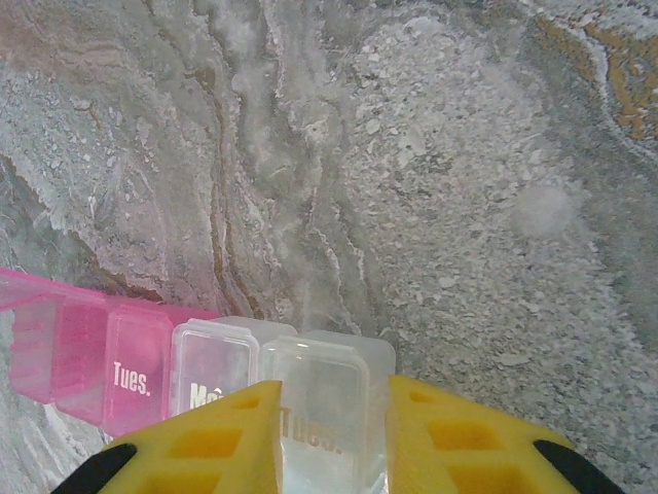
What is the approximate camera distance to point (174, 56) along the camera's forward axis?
5.68 inches

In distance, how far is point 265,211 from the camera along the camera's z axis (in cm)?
12.5

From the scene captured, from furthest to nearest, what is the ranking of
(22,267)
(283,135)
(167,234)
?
1. (22,267)
2. (167,234)
3. (283,135)

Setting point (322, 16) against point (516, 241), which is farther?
point (322, 16)

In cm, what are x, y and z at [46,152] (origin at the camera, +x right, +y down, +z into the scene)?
(-12.8, -4.3, 17.9)

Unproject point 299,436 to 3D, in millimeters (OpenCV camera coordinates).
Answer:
(-7, 43, 92)

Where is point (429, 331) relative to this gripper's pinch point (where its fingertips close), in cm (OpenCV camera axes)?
(2.4, -1.4, 0.8)

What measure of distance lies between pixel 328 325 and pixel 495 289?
46 millimetres

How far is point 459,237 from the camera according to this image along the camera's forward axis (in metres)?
0.098

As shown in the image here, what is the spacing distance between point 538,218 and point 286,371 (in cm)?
6.7

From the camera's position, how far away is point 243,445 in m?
0.064

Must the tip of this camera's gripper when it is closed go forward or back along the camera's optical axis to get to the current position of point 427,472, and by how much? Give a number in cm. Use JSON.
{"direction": "back", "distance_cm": 3.7}

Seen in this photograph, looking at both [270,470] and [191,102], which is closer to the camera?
[270,470]

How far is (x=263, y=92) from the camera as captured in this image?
12.6 cm

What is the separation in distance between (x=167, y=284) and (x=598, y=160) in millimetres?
134

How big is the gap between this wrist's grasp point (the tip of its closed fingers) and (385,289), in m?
0.031

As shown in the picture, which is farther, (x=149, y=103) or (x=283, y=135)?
(x=149, y=103)

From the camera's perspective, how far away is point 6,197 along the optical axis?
7.64 inches

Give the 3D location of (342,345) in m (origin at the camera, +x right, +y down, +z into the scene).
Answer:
(0.003, 0.022, 0.089)

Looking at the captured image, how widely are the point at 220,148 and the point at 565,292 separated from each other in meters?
0.108

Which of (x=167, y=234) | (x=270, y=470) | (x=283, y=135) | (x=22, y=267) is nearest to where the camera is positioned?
(x=270, y=470)

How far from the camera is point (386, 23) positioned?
0.108 meters

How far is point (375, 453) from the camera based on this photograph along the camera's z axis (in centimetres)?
8.9

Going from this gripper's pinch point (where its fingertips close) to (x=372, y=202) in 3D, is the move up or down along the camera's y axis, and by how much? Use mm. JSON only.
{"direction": "up", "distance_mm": 48}

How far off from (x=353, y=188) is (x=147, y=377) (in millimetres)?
78

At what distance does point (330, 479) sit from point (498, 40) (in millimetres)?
109

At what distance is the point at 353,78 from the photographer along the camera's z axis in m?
0.112
